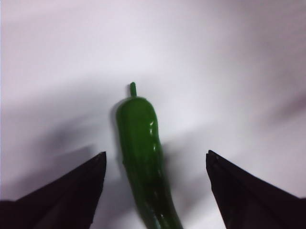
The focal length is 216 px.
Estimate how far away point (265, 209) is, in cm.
6.2
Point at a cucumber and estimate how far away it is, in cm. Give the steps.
Pixel: (142, 153)
Edges: (122, 163), (162, 154)
Size in pixels = sqrt((162 - 122)^2 + (163 - 154)^2) = 41 px
Physical size: about 3.2 cm
Depth = focal length * physical size / size in pixels = 216 * 3.2 / 41 = 16.9 cm
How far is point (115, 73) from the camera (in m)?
0.210
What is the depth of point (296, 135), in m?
0.214
